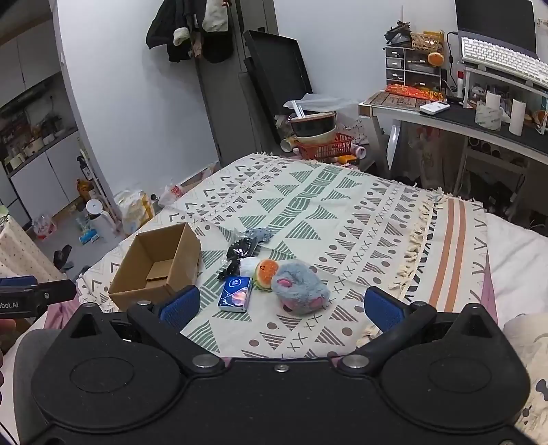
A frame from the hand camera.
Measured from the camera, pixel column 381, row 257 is 0.50 metres away.
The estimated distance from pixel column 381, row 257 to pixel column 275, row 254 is 0.22 metres.
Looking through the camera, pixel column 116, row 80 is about 1.13 metres away.
